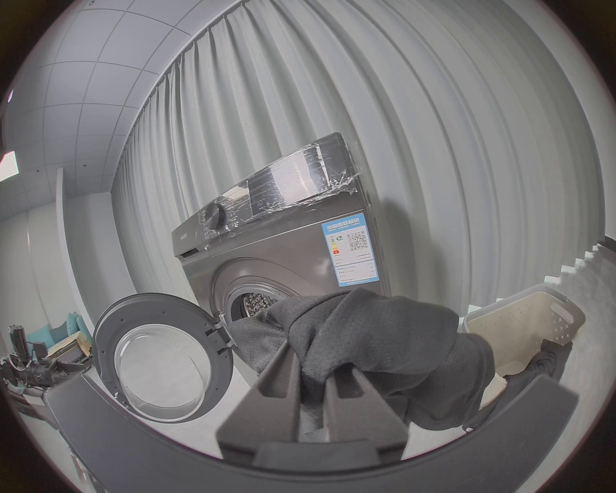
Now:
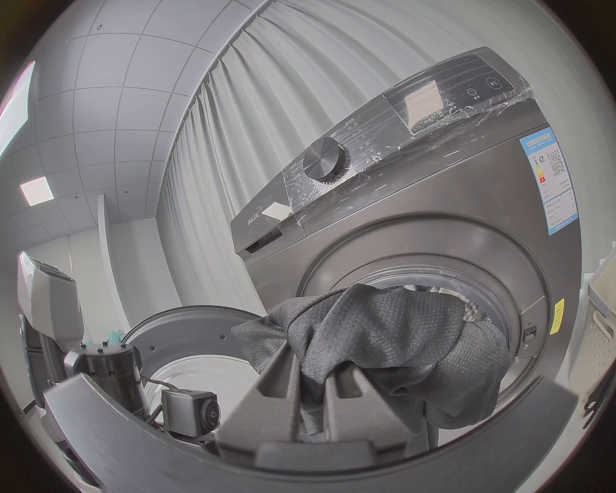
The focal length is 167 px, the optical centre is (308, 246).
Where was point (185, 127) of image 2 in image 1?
[149, 105]
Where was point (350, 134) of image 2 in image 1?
[228, 204]
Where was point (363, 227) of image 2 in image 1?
[234, 258]
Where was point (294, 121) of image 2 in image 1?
[243, 129]
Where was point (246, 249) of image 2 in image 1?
[181, 255]
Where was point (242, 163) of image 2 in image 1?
[195, 159]
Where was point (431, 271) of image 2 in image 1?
[268, 289]
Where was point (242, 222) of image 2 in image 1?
[178, 236]
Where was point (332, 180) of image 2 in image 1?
[218, 230]
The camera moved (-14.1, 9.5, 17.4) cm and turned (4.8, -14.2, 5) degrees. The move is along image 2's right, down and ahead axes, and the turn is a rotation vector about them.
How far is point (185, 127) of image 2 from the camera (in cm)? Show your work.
Same point in image 1: (149, 105)
Lens distortion: too large to triangulate
Estimated depth ~ 155.7 cm
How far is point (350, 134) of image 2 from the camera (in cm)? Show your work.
Same point in image 1: (228, 204)
Lens distortion: too large to triangulate
Estimated depth ~ 18.5 cm
